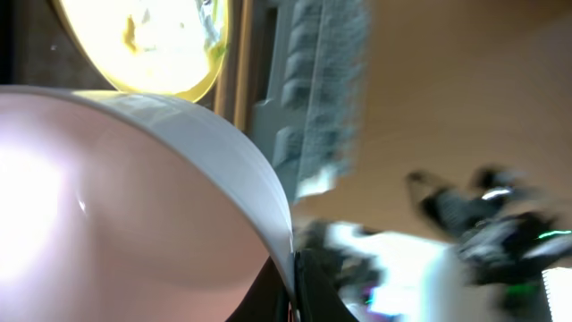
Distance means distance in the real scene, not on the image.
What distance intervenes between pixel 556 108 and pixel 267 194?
42.27 inches

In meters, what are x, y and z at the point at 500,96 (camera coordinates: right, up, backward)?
(0.641, 0.197, -0.866)

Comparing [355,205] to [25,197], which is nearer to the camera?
[25,197]

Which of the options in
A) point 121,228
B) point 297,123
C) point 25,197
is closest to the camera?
point 25,197

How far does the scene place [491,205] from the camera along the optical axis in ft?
1.241

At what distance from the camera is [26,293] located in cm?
11.6

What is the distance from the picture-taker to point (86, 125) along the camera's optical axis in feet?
0.351

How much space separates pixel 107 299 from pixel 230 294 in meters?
0.055

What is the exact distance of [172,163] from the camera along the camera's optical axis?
0.416ft

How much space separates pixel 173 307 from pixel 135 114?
0.107 meters

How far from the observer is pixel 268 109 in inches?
17.36

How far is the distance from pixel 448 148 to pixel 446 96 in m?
0.167

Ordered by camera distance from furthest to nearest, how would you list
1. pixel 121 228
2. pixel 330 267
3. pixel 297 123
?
1. pixel 330 267
2. pixel 297 123
3. pixel 121 228

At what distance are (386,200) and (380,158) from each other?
14.8 cm

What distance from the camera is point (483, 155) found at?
0.897m

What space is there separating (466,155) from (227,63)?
2.780 ft

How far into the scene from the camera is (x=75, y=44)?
197 mm

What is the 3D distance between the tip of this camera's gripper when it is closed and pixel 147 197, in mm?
78

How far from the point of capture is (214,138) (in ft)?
0.285

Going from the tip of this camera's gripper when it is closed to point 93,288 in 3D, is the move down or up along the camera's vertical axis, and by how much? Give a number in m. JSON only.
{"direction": "down", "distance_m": 0.024}

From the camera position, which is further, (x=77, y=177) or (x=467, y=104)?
(x=467, y=104)

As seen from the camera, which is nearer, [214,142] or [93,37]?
[214,142]

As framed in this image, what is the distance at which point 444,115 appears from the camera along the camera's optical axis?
919 millimetres

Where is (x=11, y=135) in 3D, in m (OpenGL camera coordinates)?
(-0.091, 0.009, -0.094)

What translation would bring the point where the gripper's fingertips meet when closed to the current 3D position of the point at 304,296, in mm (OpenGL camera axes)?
(5, 4, 31)

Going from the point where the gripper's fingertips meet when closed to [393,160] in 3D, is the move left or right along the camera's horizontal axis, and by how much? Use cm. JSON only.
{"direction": "right", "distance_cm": 35.9}

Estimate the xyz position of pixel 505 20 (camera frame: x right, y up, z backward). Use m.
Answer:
(0.639, 0.415, -0.844)
